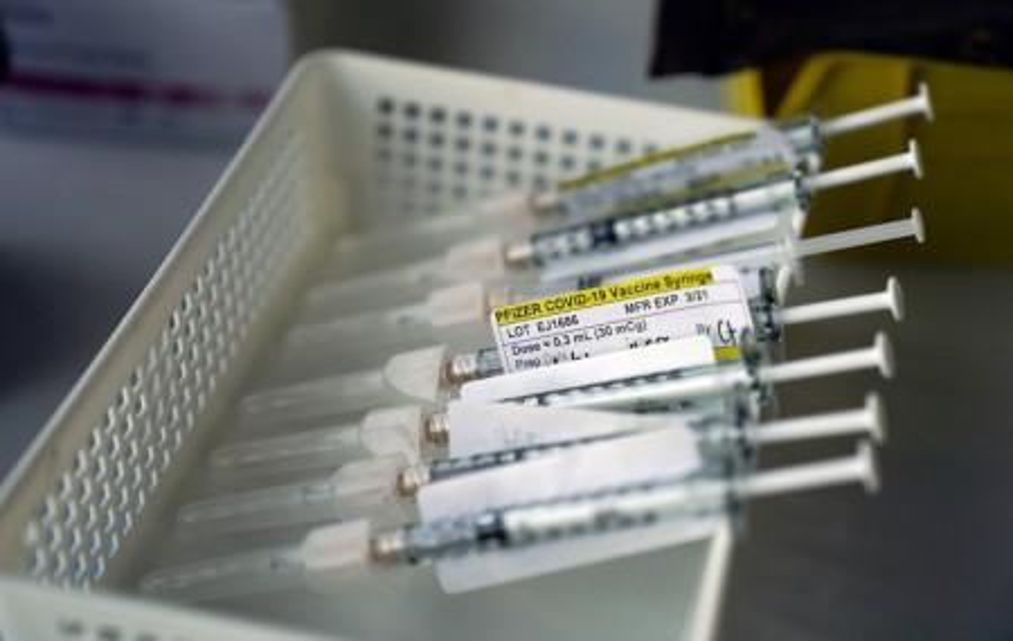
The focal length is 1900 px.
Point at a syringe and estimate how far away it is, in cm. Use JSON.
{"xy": [505, 531], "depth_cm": 36.6}
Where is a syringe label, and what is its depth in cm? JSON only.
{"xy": [624, 318], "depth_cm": 40.1}
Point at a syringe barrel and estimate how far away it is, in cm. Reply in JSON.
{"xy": [566, 518], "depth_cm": 36.1}
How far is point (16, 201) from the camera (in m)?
0.537
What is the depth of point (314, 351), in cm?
48.1
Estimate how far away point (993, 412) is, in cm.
47.6
